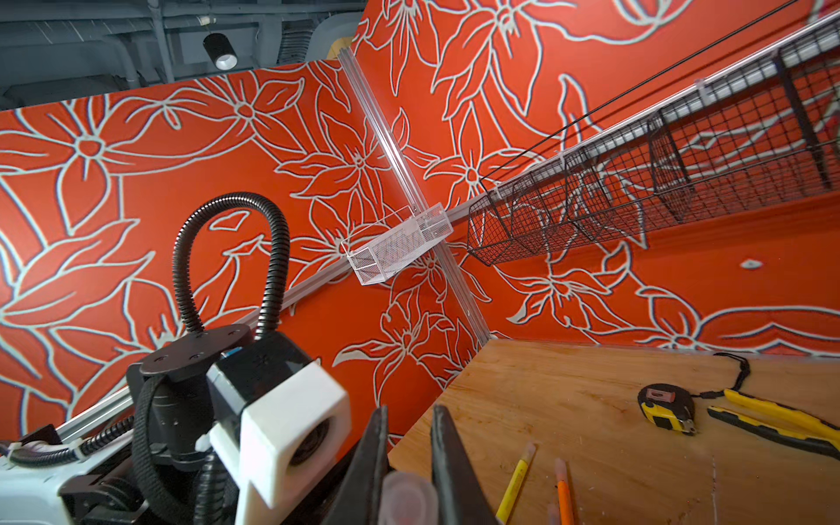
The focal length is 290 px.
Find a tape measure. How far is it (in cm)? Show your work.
Position in the image: (666, 403)
Edge pixels: (662, 427), (674, 385)
Size in pixels = sqrt((674 - 662)**2 + (427 - 385)**2) = 44 px
Actual size ~ 6.2 cm
Distance from the camera = focal length * actual size / size in pixels = 290 * 6.2 / 44 = 40.9 cm
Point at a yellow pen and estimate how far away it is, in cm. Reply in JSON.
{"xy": [520, 471], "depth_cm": 47.9}
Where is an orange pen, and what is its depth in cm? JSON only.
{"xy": [561, 480], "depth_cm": 44.2}
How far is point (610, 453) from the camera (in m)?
0.44
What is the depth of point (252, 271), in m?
0.67
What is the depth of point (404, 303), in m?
0.86
